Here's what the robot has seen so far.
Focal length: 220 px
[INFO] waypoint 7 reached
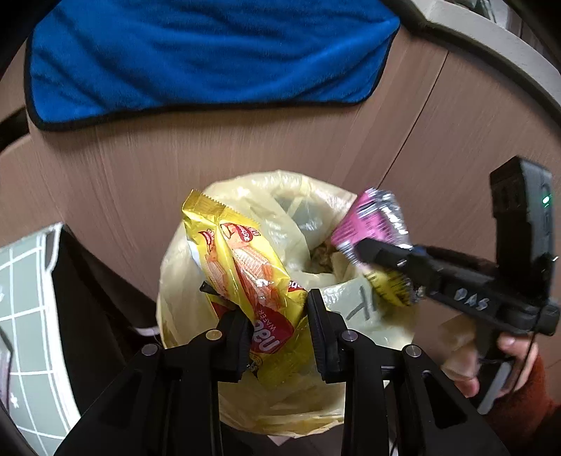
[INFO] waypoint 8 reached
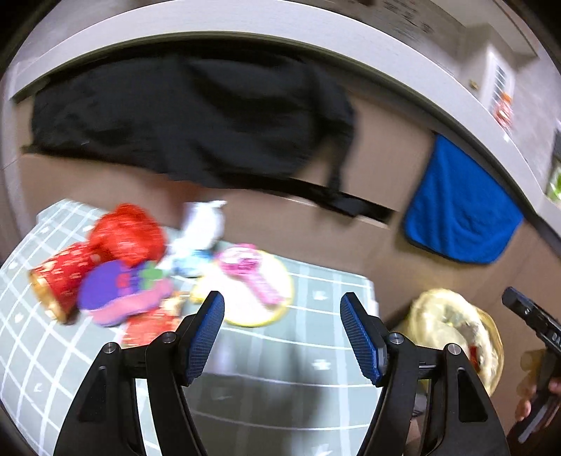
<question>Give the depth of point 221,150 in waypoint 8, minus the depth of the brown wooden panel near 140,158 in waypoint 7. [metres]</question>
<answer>0.082 m</answer>
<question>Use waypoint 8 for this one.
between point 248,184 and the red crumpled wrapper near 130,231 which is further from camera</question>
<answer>point 248,184</answer>
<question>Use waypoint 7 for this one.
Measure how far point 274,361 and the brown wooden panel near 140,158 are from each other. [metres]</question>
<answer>0.184 m</answer>
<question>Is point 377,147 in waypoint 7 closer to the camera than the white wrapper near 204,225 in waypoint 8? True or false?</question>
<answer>false</answer>
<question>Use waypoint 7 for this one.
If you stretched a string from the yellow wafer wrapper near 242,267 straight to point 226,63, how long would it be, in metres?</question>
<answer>0.146 m</answer>
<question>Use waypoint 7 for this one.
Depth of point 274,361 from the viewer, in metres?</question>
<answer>0.102 m</answer>
